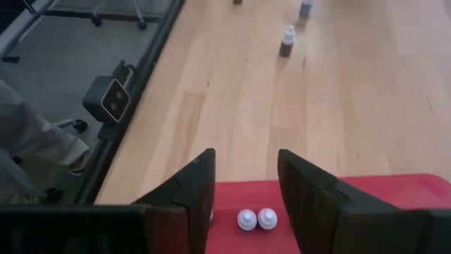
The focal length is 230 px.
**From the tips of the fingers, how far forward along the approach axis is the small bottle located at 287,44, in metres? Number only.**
0.270

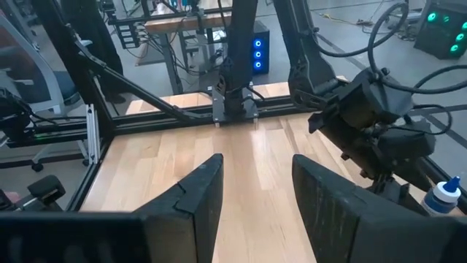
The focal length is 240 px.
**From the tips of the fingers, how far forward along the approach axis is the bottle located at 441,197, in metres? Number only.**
0.192

